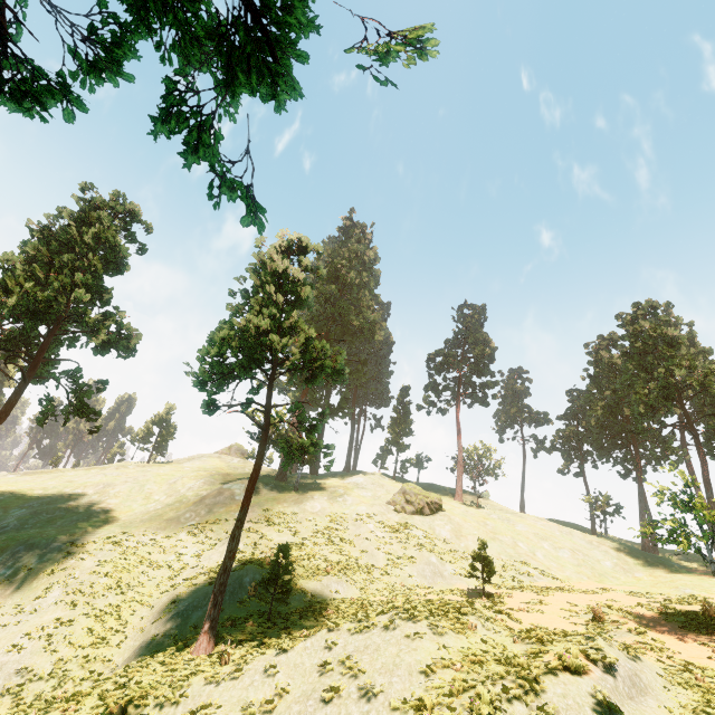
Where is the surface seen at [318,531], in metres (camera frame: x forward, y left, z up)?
(32.41, 3.49, -15.75)

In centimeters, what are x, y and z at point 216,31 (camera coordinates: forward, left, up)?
(327, 129, 298)

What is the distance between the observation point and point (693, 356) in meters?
51.6

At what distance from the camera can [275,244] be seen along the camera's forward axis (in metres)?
24.1

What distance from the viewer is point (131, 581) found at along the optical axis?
83.3ft

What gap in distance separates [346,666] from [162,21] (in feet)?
55.4

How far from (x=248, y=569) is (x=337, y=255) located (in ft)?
163

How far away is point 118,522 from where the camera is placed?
34.1 m

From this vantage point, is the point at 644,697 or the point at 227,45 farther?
the point at 644,697

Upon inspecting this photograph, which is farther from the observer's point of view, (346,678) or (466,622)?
(466,622)

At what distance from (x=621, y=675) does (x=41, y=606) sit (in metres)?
30.8

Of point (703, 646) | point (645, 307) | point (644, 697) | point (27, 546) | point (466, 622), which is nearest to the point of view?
point (644, 697)

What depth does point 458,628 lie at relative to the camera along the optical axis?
1373cm

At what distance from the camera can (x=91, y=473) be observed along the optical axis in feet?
174

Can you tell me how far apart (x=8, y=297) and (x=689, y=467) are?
78.4 meters

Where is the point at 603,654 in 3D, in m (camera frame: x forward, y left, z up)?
(11.26, -7.76, -9.34)

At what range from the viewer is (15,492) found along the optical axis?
39.8 m

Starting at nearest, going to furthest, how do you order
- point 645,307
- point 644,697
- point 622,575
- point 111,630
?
point 644,697
point 111,630
point 622,575
point 645,307

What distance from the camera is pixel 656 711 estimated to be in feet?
33.0

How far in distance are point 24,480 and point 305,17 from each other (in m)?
69.6

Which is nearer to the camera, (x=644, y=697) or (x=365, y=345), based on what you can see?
(x=644, y=697)

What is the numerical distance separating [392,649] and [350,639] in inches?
86.2

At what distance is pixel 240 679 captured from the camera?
13133mm
